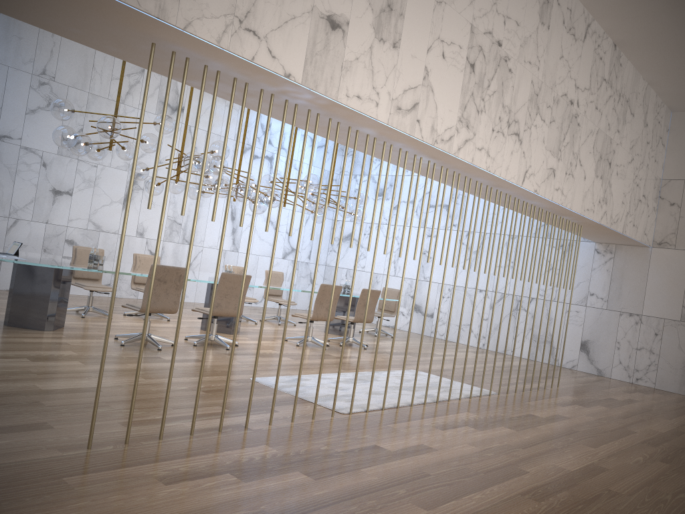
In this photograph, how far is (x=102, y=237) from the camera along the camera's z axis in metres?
11.4

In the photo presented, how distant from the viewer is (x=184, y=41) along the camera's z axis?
3.60 m

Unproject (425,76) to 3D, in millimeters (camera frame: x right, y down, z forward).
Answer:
(724, -1568, 5160)

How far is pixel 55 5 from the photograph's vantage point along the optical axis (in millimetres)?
3329

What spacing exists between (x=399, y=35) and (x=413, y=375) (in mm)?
4546

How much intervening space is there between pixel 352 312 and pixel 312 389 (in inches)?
207

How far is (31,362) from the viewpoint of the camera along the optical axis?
542 centimetres

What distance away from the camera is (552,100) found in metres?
7.08

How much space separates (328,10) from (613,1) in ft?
15.6

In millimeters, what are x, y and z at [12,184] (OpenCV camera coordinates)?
(-5651, -1242, 10155)

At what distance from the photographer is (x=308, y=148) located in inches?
599

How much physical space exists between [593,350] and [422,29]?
831 centimetres

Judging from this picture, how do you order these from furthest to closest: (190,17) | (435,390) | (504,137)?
(435,390)
(504,137)
(190,17)

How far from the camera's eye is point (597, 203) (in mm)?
8529

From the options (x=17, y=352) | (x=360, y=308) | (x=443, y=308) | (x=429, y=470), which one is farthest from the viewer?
(x=443, y=308)

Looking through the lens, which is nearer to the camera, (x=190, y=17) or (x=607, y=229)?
(x=190, y=17)

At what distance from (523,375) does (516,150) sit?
4427 millimetres

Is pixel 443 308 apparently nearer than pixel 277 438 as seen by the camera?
No

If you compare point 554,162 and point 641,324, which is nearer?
point 554,162

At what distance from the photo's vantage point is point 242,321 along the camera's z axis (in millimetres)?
11022

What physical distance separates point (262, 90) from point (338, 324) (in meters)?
7.44

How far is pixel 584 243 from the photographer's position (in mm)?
11609

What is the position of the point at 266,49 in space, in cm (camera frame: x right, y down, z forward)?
(-49, -135, 385)
